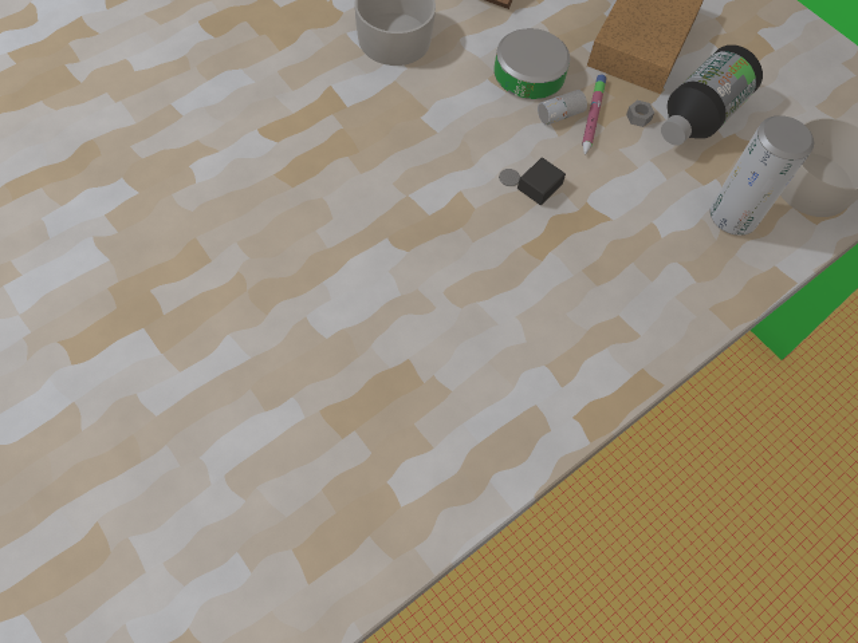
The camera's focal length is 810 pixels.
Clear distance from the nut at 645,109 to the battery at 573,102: 50mm
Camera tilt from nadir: 28 degrees
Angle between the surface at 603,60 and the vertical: 0 degrees
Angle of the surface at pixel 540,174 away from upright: 90 degrees
